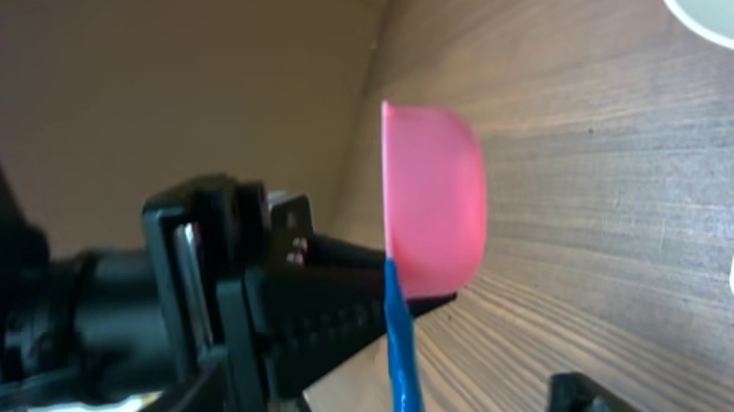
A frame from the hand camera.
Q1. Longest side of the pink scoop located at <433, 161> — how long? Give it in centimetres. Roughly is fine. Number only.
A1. 6

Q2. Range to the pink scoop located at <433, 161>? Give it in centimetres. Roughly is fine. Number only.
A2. 15

